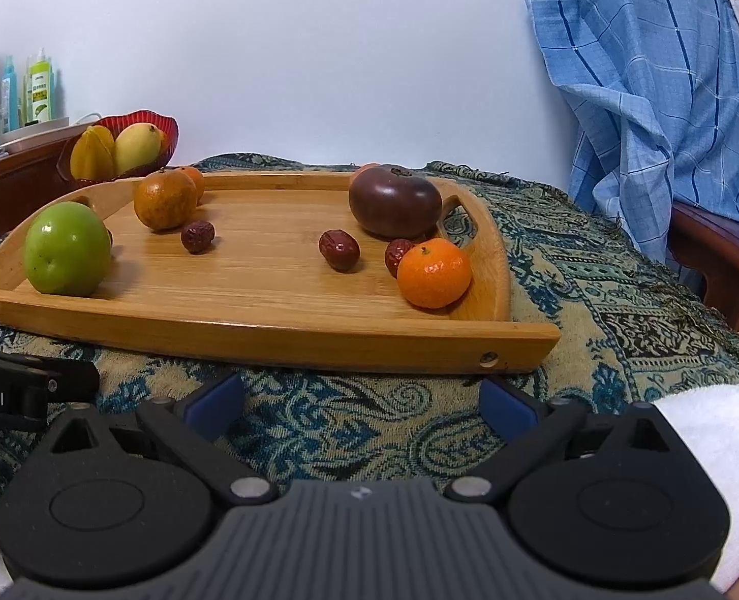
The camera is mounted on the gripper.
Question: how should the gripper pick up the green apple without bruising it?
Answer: gently, around its sides

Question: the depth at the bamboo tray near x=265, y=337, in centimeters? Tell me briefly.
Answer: Depth: 15 cm.

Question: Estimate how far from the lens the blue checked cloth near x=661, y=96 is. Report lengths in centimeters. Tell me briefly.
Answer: Estimated at 45 cm.

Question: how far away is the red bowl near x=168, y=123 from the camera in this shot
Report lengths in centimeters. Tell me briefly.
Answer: 53 cm or so.

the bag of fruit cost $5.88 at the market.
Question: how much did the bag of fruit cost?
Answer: the bag of fruit cost $5.88.

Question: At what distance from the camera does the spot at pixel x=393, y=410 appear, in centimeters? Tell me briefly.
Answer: Roughly 15 cm from the viewpoint.

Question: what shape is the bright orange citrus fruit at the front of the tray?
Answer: round, slightly flattened

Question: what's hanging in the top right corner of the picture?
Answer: it's a blue checked cloth.

